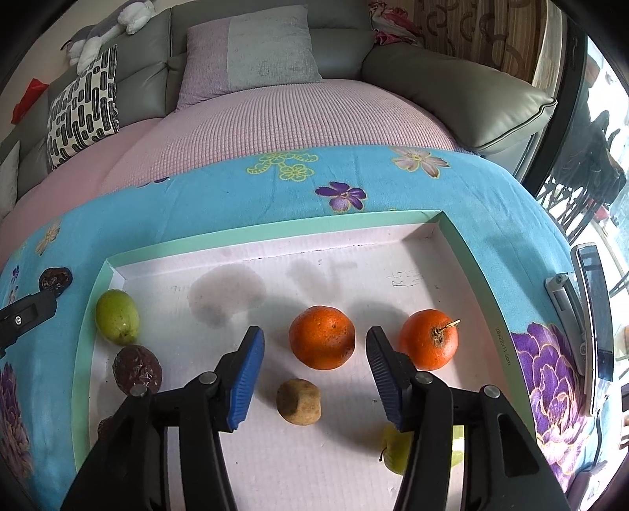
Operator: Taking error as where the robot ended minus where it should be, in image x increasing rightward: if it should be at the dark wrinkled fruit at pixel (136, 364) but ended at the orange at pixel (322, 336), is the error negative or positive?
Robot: positive
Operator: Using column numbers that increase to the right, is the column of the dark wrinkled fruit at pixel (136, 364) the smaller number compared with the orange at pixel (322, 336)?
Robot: yes
